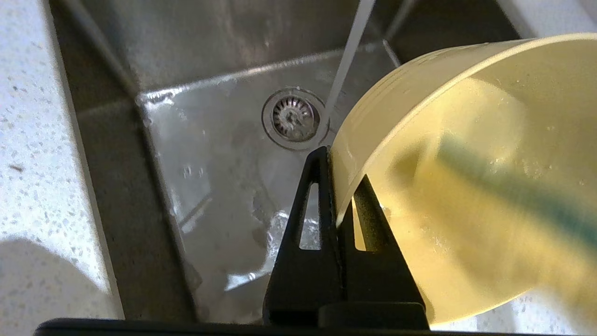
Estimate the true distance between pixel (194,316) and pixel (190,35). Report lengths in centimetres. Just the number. 37.1
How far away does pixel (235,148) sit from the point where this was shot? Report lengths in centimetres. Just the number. 48.8
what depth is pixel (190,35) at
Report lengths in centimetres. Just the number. 40.6
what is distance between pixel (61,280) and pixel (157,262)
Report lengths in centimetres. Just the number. 12.3
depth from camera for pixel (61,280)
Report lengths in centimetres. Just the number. 20.8
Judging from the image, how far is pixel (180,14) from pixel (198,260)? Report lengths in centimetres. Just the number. 32.1
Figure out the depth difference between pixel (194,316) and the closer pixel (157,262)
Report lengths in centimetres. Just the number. 6.9
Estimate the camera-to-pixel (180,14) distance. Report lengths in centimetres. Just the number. 37.3
